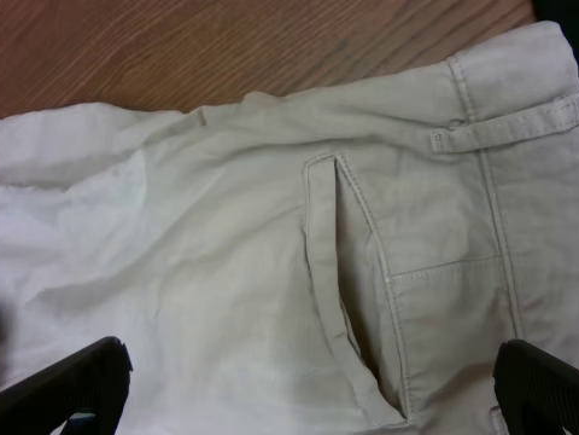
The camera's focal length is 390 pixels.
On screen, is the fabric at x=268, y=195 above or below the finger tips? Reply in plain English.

The fabric at x=268, y=195 appears above the finger tips in the picture.

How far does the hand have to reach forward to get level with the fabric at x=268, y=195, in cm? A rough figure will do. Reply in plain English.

Along the tool axis, the fabric at x=268, y=195 sits beyond the tool tip by 17 centimeters.

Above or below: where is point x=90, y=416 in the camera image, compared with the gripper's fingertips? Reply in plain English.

Point x=90, y=416 appears below the gripper's fingertips in the camera image.

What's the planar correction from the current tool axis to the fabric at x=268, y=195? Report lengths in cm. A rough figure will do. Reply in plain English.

In the gripper's own frame, pointing the fingers straight at the fabric at x=268, y=195 calls for a shift of 3 centimeters left and 2 centimeters down.

